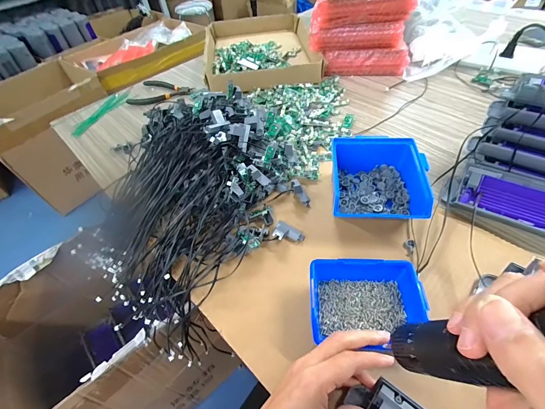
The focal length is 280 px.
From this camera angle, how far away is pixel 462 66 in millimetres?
671

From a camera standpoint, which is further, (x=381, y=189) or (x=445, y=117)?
(x=445, y=117)

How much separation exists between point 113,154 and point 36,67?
4.344ft

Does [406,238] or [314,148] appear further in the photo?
[314,148]

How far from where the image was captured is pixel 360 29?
24.74 inches

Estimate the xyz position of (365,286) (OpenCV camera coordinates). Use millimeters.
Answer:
(105, 93, 321)

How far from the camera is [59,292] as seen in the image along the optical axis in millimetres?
771

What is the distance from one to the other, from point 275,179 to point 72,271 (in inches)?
26.44

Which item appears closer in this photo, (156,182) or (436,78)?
(156,182)

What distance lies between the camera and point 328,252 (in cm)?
37.5

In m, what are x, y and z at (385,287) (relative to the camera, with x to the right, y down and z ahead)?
(0.127, 0.093, 0.319)

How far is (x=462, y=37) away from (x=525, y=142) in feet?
1.435

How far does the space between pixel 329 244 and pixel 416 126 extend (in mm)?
330

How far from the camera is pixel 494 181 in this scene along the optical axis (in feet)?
1.332

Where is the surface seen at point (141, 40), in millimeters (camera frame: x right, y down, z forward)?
(-807, -1005, 1741)

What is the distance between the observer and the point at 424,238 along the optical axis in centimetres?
36.8

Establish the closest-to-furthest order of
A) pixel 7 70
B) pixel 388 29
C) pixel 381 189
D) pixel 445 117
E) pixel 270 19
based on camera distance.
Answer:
1. pixel 381 189
2. pixel 445 117
3. pixel 388 29
4. pixel 270 19
5. pixel 7 70

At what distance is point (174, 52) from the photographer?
5.352 ft

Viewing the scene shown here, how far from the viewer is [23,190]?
1.379 m

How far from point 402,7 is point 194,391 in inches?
42.00

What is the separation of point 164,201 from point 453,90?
0.635 metres

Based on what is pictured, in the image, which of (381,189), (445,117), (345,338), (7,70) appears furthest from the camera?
(7,70)

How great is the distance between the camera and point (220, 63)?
71.8 cm
